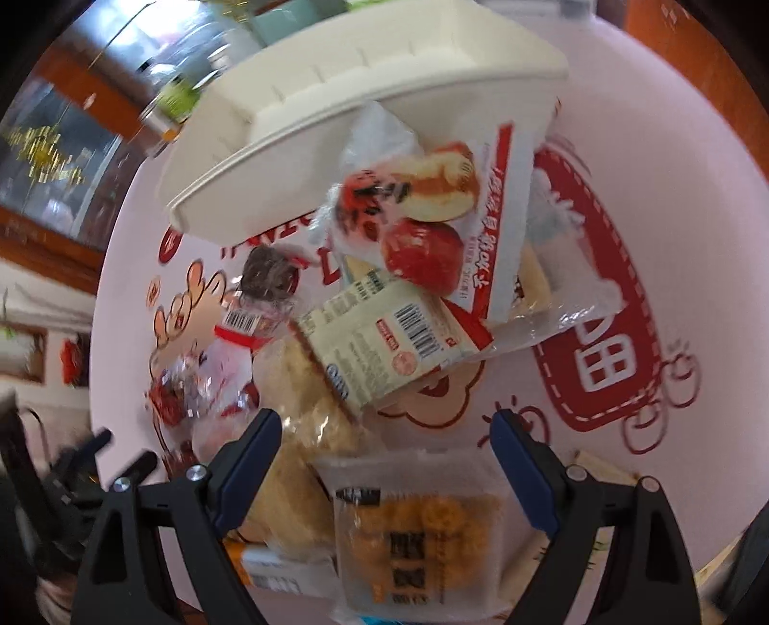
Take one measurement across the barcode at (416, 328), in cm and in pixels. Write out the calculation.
Actual size: about 2.6 cm
Edge pixels: (404, 306), (431, 355)
Size in the image = sqrt((431 - 404)^2 + (355 - 306)^2) = 56 px
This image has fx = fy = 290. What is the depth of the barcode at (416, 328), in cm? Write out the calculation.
Depth = focal length * actual size / size in the image = 290 * 2.6 / 56 = 13.5 cm
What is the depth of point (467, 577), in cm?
10.4
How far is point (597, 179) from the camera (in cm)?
15.8
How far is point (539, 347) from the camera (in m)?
0.15
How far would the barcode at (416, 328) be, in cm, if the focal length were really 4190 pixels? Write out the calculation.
Depth = focal length * actual size / size in the image = 4190 * 2.6 / 56 = 194.5 cm
